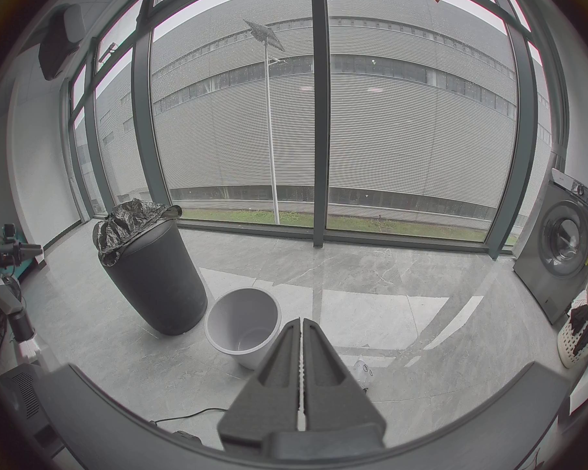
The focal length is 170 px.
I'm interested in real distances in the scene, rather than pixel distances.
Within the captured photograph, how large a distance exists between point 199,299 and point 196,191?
1.012 m

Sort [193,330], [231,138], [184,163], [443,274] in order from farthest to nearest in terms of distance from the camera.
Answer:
[184,163], [231,138], [443,274], [193,330]

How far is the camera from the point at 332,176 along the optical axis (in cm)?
99.1

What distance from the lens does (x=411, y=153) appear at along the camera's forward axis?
31.03 inches

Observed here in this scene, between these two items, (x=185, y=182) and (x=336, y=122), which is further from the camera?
(x=185, y=182)

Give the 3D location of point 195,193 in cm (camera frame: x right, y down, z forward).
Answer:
(-85.8, -36.0, 131.5)

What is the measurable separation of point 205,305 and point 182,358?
254 millimetres

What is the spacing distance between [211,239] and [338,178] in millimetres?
1056

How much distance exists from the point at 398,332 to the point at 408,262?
0.519m

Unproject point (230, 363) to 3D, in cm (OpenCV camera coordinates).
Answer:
(-24.0, 48.0, 51.3)

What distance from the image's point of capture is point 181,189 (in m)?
1.332

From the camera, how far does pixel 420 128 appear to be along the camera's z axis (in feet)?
2.281

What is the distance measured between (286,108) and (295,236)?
847 mm

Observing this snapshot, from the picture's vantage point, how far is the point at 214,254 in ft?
3.595

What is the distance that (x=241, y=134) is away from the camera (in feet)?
3.216

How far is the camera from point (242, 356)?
1.201 ft

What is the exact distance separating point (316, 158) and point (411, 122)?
1.957ft

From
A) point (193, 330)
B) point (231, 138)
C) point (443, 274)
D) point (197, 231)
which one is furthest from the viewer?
point (197, 231)

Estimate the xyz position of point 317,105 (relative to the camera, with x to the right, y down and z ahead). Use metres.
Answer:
(0.114, -0.639, 0.696)

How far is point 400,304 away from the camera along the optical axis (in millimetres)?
681

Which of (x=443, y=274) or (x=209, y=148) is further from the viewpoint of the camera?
(x=209, y=148)

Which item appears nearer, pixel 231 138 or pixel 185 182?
pixel 231 138

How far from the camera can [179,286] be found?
0.539 metres
